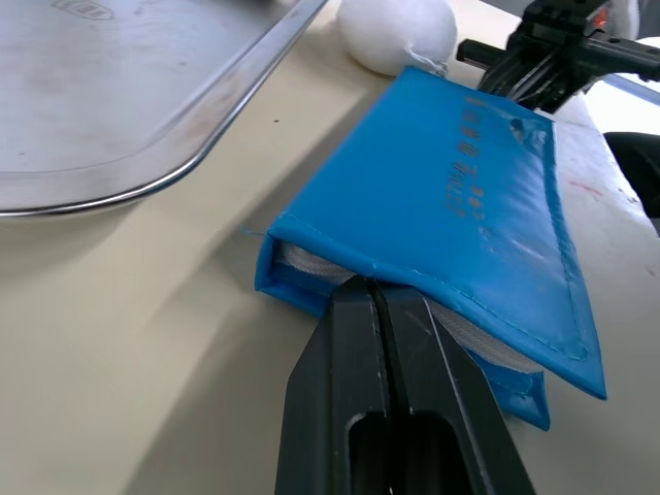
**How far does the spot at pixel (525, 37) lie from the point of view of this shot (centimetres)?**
The camera is 23.1 cm from the spot at pixel (525, 37).

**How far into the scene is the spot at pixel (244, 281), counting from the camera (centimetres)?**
That's 11.5 cm.

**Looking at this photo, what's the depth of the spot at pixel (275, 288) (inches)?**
Depth: 4.2 in.

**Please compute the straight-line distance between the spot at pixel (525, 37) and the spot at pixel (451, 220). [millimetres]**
They're about 181 mm apart.

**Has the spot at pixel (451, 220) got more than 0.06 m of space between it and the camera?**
Yes

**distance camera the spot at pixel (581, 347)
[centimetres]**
Maybe 9.5 cm.

